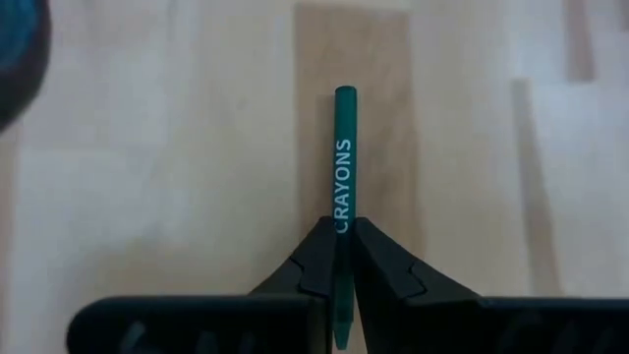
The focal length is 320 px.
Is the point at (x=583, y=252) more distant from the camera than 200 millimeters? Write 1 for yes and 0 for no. 0
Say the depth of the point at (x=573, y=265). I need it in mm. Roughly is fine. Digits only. 104
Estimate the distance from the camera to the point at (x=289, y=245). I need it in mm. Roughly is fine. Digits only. 91
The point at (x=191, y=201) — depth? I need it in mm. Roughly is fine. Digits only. 87
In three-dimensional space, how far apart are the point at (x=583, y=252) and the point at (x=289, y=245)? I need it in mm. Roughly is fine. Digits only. 97
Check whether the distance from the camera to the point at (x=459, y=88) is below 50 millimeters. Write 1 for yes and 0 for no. 0
